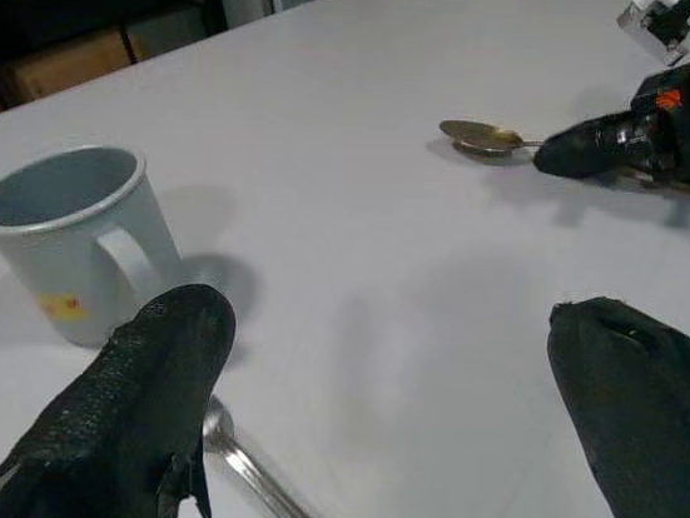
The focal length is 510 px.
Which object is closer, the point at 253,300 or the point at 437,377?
the point at 437,377

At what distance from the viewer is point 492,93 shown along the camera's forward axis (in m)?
0.456

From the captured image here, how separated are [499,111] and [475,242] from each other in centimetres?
17.3

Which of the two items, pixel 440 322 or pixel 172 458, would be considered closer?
pixel 172 458

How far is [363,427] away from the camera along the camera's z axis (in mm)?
215

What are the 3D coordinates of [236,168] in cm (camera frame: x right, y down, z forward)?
(-8.5, -7.0, 40.5)

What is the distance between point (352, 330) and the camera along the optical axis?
258 mm

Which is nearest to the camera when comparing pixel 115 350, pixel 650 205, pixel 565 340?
pixel 115 350

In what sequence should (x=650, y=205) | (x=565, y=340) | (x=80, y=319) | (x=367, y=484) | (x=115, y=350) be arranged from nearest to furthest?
(x=115, y=350), (x=565, y=340), (x=367, y=484), (x=80, y=319), (x=650, y=205)

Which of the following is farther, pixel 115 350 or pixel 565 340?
pixel 565 340

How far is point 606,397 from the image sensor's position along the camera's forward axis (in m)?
0.080

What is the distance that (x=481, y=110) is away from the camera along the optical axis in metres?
0.432

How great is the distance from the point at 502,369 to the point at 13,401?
233 mm

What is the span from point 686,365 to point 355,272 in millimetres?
228

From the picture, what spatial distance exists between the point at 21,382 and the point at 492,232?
0.876ft

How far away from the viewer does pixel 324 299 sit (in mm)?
278

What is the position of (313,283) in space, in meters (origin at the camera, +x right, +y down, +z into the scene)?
(-0.017, 0.014, 0.289)

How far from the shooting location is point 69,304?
0.238 meters

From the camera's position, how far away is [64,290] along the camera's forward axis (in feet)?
0.763

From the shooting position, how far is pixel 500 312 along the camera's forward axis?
25.7 centimetres

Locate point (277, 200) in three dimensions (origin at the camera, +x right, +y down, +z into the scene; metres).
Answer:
(-0.047, -0.040, 0.361)

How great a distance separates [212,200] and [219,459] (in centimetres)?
20.9

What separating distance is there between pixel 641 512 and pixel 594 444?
1.3 centimetres
